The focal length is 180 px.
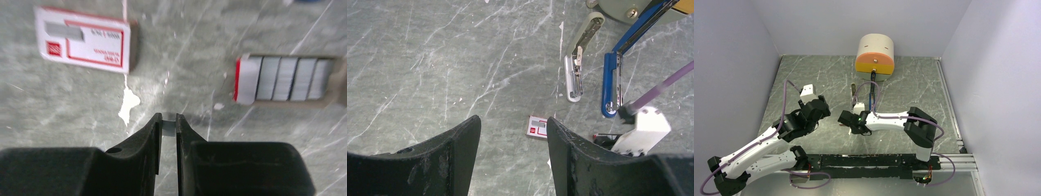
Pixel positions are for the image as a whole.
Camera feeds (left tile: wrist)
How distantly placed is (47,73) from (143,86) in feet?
0.28

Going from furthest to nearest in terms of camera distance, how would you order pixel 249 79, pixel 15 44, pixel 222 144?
pixel 15 44 > pixel 249 79 > pixel 222 144

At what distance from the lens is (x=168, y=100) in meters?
0.16

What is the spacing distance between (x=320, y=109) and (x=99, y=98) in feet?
0.65

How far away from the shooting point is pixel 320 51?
136 mm

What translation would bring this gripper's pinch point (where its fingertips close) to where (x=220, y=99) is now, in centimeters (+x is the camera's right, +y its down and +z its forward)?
(4.5, -1.6, 0.7)

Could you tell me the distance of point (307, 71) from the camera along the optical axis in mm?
137

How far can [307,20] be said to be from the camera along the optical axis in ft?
0.42

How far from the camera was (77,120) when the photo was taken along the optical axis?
6.86 inches

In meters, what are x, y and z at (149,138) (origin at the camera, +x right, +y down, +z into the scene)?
(-0.014, 0.022, 0.093)

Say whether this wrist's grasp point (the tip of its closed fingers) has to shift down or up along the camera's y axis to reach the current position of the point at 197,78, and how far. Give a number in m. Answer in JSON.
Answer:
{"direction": "up", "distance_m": 0.035}

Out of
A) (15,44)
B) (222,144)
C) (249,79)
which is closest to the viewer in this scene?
(222,144)

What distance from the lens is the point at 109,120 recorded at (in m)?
0.17

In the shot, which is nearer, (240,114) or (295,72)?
(295,72)

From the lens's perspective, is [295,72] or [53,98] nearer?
[295,72]

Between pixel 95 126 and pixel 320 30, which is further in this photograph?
pixel 95 126

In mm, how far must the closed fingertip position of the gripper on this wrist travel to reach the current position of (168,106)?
16

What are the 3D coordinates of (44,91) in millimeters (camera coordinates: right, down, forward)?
(-123, -6, 164)

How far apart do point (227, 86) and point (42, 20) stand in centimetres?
14.8

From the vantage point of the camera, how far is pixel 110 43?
12.8 cm

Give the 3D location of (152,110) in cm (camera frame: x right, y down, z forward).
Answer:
(-2.2, 1.3, 16.5)

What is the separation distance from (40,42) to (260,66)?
168 millimetres

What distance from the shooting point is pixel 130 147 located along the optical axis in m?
0.08

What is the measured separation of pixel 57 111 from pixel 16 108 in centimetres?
4.2

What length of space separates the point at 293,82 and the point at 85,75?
17.5 centimetres

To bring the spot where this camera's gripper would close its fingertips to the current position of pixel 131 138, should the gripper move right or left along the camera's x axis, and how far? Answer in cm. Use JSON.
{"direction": "left", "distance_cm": 1.8}

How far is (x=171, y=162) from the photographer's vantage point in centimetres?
18.7
